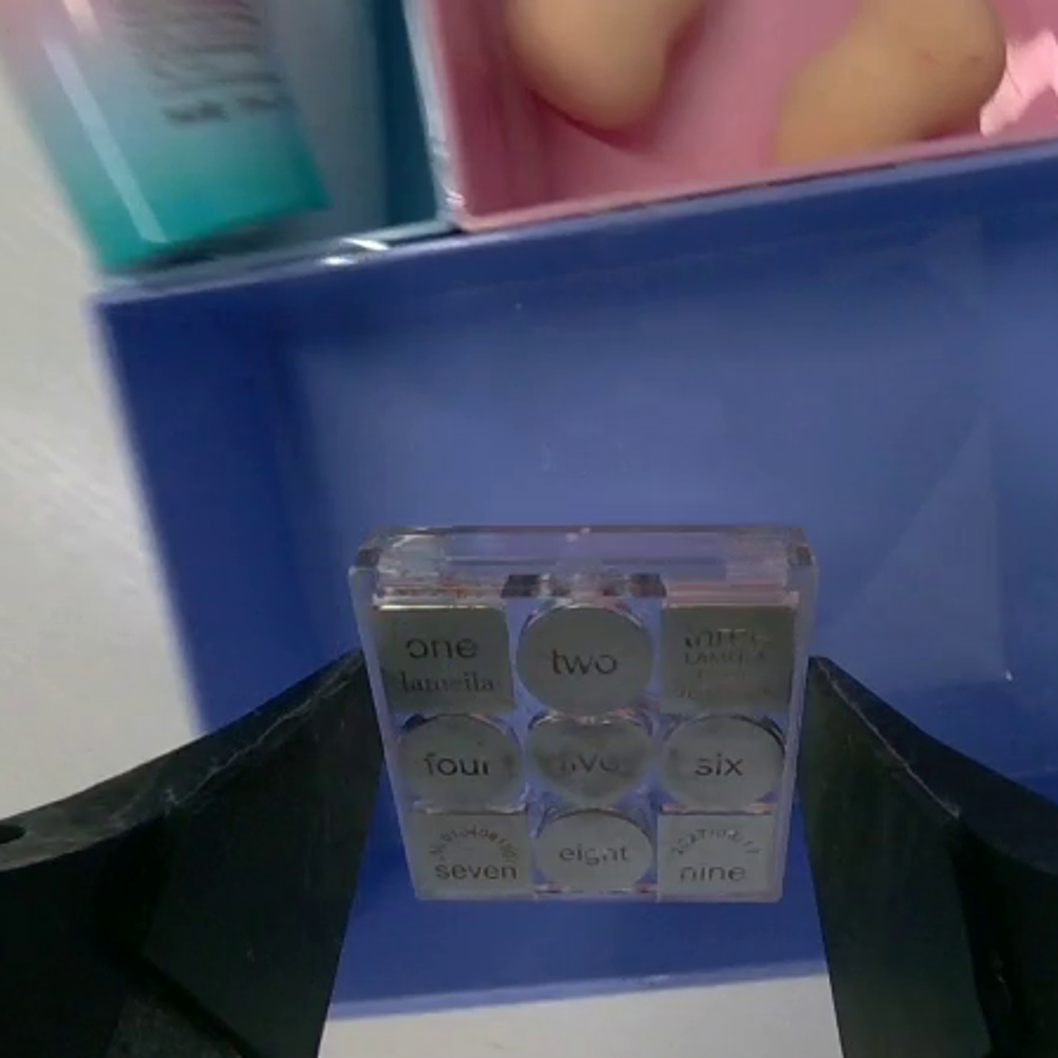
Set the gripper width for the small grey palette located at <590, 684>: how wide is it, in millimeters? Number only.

63

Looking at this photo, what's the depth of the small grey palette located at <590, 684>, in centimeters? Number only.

13.4

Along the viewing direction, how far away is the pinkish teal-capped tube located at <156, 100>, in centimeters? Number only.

15.0

